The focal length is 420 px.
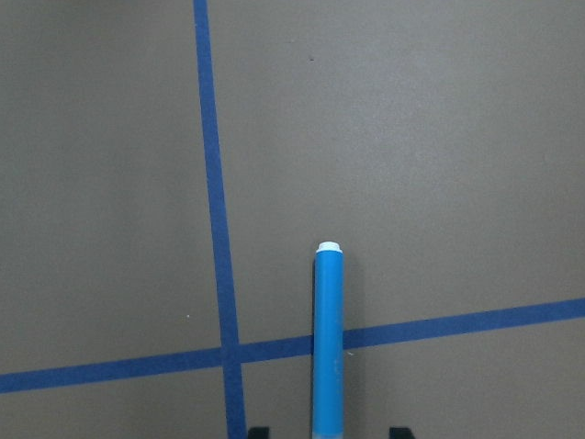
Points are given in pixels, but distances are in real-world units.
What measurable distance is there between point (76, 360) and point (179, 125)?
0.155 metres

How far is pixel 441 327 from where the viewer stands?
0.233m

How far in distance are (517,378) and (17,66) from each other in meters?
0.379

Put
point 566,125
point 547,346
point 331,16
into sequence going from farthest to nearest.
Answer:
point 331,16, point 566,125, point 547,346

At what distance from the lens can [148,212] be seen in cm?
26.2

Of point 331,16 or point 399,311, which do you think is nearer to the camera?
point 399,311

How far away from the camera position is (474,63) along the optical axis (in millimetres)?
284

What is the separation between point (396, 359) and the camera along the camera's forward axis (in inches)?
9.03

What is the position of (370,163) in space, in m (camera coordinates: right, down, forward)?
(0.049, -0.035, 0.266)

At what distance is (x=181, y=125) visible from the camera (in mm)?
280

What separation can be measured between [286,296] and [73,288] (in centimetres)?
12.6

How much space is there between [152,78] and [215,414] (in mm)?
220

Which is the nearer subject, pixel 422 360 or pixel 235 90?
pixel 422 360

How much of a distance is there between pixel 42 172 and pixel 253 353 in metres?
0.180

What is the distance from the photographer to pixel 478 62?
11.19 inches

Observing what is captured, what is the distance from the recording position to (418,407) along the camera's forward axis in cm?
22.2

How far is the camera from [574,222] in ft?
0.812

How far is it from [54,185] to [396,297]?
223 millimetres

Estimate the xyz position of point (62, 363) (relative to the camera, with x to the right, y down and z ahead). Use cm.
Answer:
(-12.8, 8.0, 23.6)

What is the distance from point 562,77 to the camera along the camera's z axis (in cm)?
27.8

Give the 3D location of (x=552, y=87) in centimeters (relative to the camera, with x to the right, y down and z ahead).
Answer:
(17.0, -8.6, 27.6)

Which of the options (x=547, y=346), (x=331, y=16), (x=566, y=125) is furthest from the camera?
(x=331, y=16)

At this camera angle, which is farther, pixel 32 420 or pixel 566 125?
pixel 566 125
